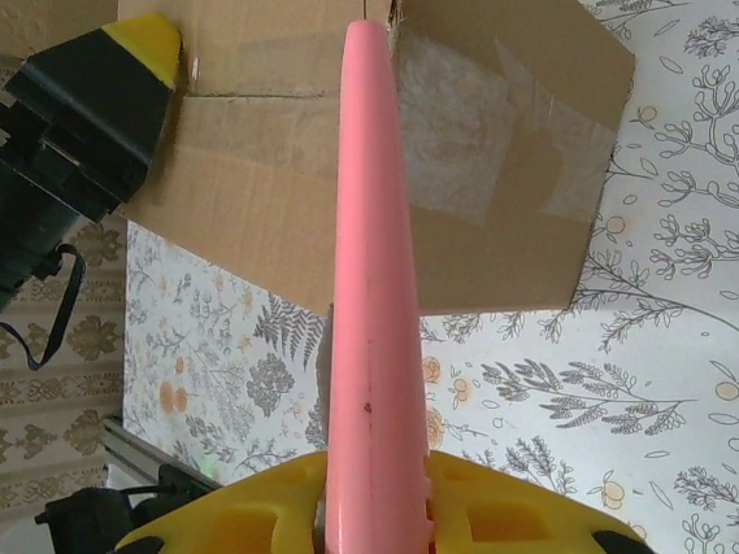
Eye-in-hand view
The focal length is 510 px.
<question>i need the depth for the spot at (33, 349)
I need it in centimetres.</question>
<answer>Around 70.4 cm.</answer>
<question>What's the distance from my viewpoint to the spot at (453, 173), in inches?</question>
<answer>Approximately 6.9 in.</answer>
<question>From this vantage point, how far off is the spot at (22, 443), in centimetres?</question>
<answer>Around 69.1 cm.</answer>
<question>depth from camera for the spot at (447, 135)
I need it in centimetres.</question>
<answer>It's roughly 16.8 cm from the lens.</answer>
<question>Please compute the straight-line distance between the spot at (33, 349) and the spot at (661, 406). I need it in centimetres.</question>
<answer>Estimated: 77.0 cm.</answer>
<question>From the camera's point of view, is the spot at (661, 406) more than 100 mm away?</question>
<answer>yes</answer>
